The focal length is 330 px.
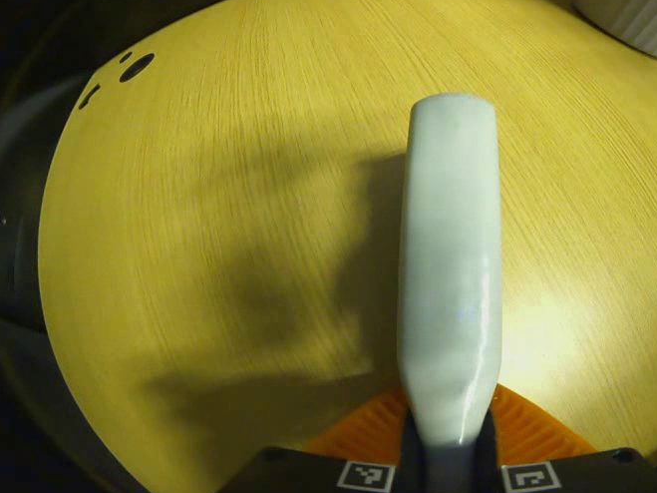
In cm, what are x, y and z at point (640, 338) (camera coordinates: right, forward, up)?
(16.8, 10.8, -6.5)

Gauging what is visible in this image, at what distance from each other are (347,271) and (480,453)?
10.9 centimetres

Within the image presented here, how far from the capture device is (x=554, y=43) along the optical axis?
0.168 metres

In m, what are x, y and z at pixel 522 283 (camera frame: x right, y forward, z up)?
(0.095, 0.135, -0.022)

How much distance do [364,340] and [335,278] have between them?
3.7 centimetres

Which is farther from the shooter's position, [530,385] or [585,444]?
[530,385]

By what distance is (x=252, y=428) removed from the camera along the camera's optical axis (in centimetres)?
15.0

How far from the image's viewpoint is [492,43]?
0.178 m

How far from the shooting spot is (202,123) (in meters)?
0.206

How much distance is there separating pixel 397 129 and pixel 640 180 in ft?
0.549

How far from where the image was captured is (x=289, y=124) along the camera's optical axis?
18.9cm

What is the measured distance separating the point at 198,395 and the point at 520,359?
0.182 metres

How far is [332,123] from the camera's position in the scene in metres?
0.182

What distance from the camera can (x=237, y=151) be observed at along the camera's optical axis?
0.193m

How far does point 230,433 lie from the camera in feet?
0.500

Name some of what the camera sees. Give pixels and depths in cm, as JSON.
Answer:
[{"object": "broom", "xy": [450, 255], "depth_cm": 9.4}]

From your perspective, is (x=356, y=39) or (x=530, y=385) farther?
(x=356, y=39)
